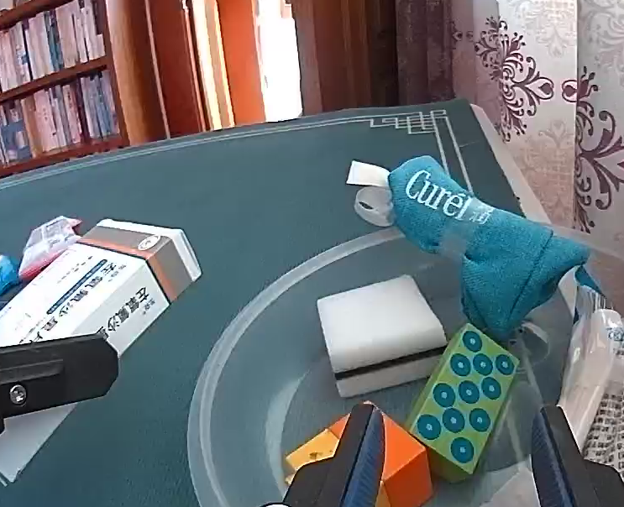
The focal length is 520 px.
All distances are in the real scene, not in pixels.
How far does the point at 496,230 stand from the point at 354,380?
0.092 meters

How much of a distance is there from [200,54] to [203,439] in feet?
5.394

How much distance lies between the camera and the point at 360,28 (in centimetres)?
94.7

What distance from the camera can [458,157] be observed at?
0.441 m

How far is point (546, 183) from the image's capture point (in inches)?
17.18

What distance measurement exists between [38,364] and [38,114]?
177.6cm

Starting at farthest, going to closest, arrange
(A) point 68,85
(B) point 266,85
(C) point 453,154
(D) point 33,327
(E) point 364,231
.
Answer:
(B) point 266,85 > (A) point 68,85 > (C) point 453,154 > (E) point 364,231 > (D) point 33,327

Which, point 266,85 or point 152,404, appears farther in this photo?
point 266,85

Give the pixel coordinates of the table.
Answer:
(183, 221)

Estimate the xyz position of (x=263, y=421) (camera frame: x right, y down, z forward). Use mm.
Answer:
(-24, 72, 218)

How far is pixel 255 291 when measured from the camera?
321 mm

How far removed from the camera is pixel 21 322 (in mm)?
163

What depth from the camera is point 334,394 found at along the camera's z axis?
0.232 metres

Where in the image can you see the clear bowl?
[253, 336]

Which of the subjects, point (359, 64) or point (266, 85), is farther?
point (266, 85)

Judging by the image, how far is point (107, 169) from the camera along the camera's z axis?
60.5 cm

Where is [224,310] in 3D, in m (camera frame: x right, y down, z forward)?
(-0.054, 0.034, 0.311)

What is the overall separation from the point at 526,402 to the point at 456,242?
0.079 meters

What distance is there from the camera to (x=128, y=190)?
52.6cm
